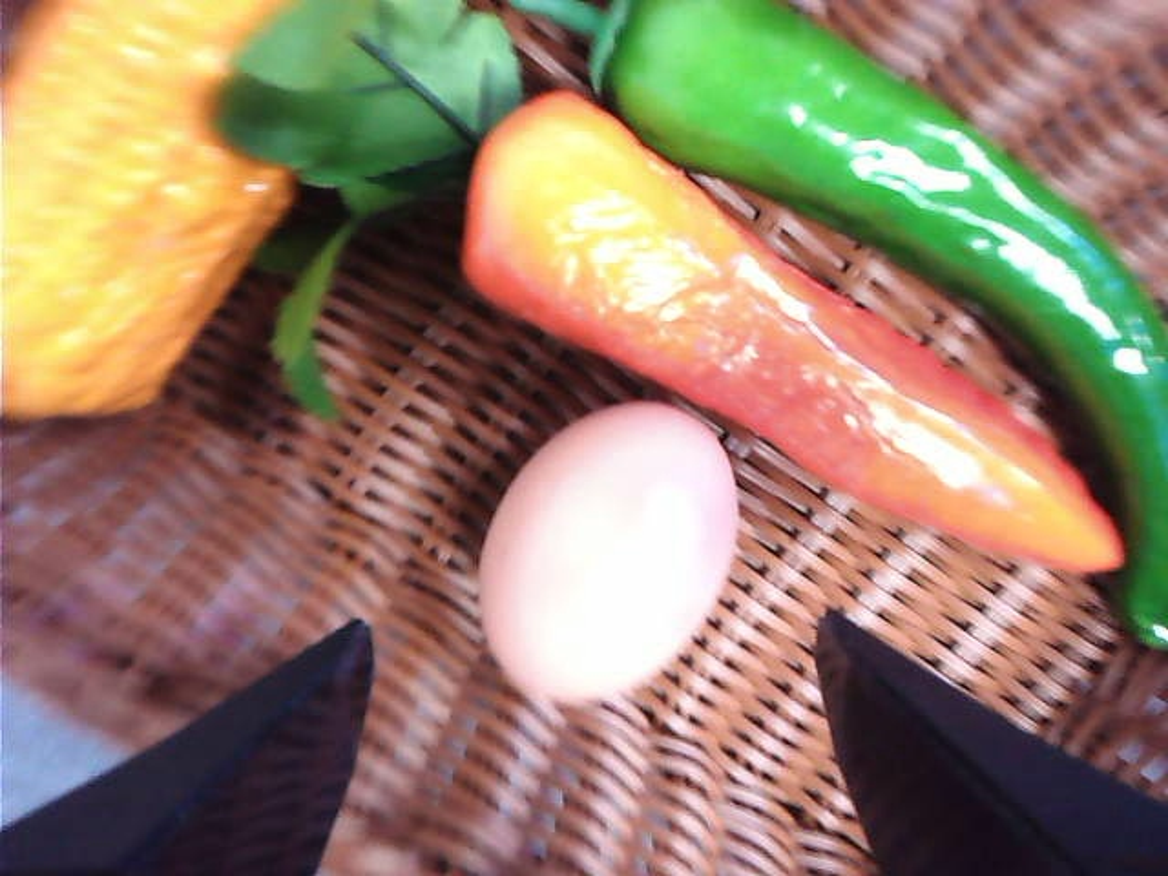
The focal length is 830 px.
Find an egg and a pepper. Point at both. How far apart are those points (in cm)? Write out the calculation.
Egg: pixel (608, 553), depth ≈ 14.4 cm
Pepper: pixel (915, 201), depth ≈ 13.7 cm
Difference across the image ≈ 7.8 cm
Depth difference = 14.4 - 13.7 = 0.7 cm
Distance = sqrt(difference across the image^2 + depth difference^2) = sqrt(7.8^2 + 0.7^2) = 7.8 cm
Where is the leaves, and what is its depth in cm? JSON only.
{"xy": [375, 92], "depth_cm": 13.6}
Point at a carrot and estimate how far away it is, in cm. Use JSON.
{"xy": [767, 356], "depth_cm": 14.1}
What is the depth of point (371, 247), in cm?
17.5
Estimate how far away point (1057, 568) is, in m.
0.163
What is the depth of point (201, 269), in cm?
14.3
